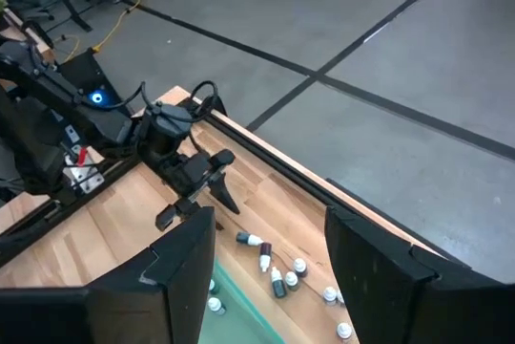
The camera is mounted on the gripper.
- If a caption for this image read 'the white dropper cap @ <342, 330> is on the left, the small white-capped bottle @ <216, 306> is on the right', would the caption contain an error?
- yes
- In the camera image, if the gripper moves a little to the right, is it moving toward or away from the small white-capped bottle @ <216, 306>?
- away from
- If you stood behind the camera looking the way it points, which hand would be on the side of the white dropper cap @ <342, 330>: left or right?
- right
